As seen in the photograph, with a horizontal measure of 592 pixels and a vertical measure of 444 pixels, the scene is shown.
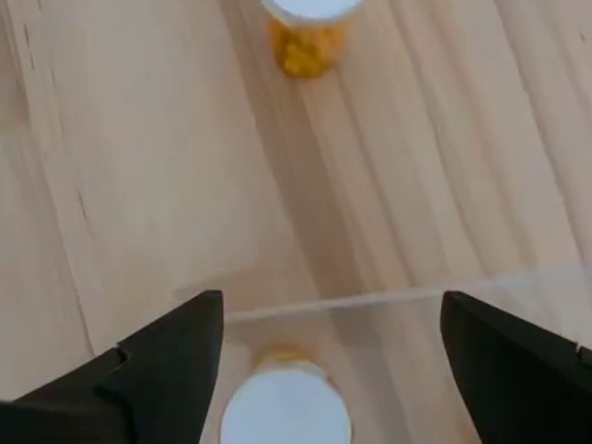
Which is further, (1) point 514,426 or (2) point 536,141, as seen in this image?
(2) point 536,141

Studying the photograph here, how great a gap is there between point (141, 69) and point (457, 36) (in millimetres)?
173

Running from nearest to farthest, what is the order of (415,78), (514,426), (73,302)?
(514,426), (73,302), (415,78)

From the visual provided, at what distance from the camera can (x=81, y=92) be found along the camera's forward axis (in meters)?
0.232

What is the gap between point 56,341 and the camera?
0.220 metres

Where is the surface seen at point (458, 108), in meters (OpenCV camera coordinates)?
(0.089, -0.062, 0.244)

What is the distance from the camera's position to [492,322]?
0.279ft

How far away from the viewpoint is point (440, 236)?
237 mm

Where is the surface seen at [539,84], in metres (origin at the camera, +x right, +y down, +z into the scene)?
(0.136, -0.077, 0.248)

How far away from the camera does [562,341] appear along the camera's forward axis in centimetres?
7.8

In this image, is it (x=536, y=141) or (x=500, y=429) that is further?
(x=536, y=141)

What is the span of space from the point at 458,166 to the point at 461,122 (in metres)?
0.025

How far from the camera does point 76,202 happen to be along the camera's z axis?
22.7 centimetres

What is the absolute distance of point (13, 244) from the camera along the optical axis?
0.732 ft

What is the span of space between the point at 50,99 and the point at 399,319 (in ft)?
0.706

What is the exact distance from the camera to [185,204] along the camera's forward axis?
231 millimetres

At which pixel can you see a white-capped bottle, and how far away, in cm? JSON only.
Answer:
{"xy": [287, 424], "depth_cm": 15.1}

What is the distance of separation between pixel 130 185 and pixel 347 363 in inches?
5.70
